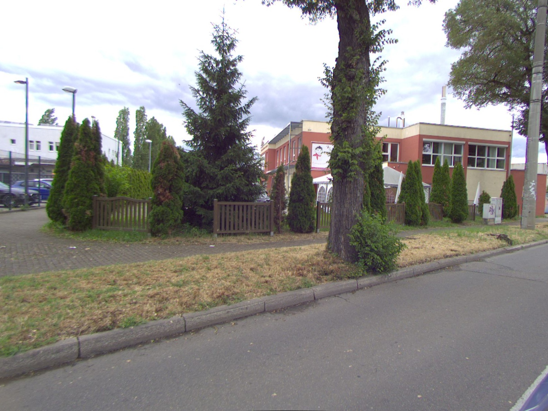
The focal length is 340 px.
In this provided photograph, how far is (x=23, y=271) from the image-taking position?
590 cm

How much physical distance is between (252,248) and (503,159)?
28.1m

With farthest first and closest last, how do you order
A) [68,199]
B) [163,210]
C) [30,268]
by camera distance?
[68,199], [163,210], [30,268]

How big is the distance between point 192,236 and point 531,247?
11346mm

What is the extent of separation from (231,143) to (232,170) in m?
1.04

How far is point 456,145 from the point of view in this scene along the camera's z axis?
26.5 m

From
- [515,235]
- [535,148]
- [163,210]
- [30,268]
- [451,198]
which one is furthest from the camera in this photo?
[451,198]

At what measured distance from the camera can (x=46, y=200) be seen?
10.8m

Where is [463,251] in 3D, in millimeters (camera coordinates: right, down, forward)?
(5170, 1196, 9046)

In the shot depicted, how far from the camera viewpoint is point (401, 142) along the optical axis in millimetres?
28272

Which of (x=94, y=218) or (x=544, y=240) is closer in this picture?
(x=94, y=218)

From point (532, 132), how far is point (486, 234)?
701 cm

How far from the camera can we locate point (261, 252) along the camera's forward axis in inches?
284

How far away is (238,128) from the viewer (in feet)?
38.5

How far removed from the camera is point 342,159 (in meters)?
6.34

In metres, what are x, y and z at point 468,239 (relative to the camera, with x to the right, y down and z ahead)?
(6.26, 1.07, 10.71)

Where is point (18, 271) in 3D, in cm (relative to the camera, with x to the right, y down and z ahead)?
(-429, 106, 594)

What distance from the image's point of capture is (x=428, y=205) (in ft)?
53.9

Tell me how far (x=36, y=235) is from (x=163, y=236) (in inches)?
143

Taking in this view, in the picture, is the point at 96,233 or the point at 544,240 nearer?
the point at 96,233

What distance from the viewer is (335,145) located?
21.3 ft

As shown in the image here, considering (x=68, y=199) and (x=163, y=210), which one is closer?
(x=163, y=210)

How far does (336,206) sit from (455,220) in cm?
1554
